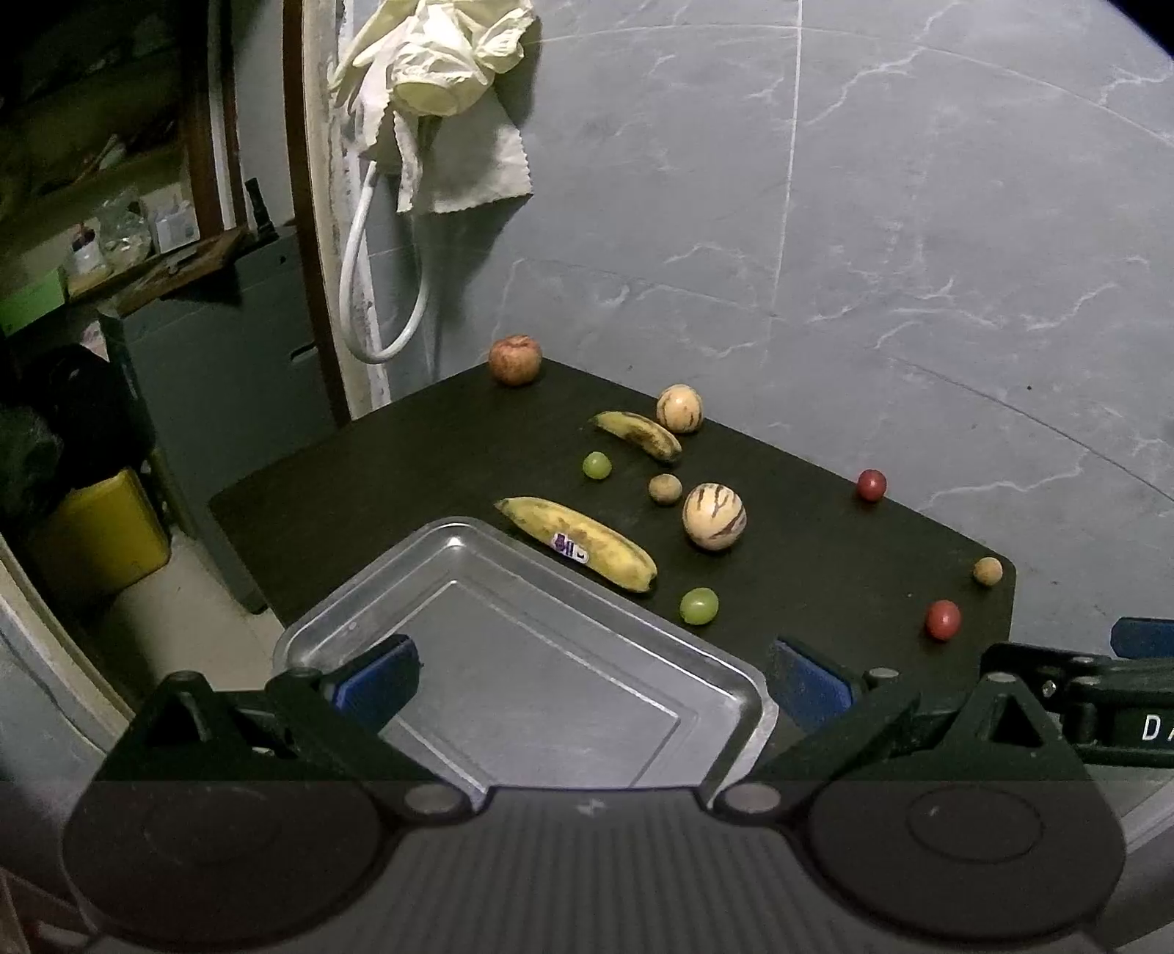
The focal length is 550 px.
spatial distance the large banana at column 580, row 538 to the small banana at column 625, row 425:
18.2 cm
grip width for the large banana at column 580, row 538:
3.5 cm
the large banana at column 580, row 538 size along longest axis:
13.4 cm
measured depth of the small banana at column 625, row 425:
55.7 cm
